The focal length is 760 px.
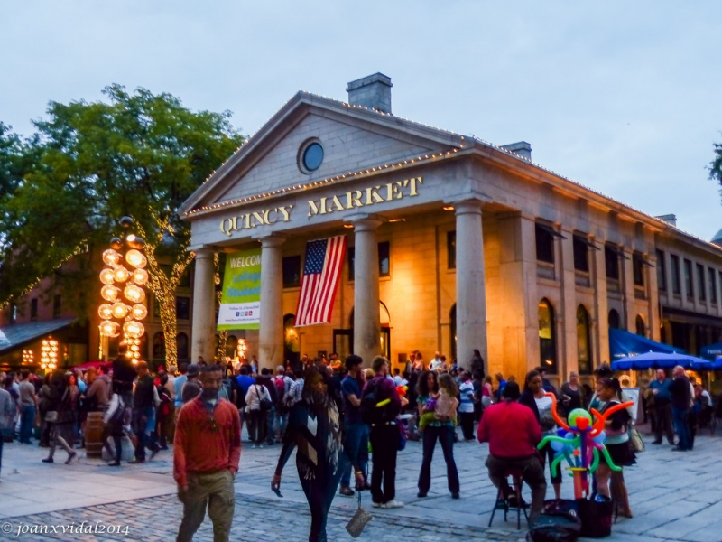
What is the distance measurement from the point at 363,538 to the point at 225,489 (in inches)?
108

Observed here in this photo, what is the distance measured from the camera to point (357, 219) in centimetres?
2628

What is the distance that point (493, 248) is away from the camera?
26.6 metres

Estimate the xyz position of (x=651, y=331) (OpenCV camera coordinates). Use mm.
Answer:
(12926, 2714, 33688)

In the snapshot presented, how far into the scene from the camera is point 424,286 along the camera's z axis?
1133 inches

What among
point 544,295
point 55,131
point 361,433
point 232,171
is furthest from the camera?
point 55,131

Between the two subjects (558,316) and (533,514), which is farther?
(558,316)

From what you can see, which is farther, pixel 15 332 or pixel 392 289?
pixel 15 332

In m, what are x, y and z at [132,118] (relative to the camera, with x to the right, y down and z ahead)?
(-10.73, -7.13, 35.47)

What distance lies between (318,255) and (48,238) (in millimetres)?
15099

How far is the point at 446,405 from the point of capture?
1037 centimetres

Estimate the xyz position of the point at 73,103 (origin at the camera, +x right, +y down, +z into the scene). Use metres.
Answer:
(-14.03, -8.17, 36.91)

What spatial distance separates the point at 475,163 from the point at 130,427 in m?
13.7

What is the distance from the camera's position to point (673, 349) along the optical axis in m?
27.7

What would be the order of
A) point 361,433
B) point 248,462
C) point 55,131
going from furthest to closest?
point 55,131 → point 248,462 → point 361,433

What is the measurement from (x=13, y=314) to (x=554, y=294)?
38.7m

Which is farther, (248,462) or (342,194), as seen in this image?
(342,194)

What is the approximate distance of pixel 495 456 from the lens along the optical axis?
27.8 ft

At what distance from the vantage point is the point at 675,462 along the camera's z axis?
14.4m

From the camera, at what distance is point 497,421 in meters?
8.52

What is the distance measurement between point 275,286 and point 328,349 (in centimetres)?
413

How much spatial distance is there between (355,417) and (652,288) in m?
27.6

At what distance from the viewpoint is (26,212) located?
34.1 meters
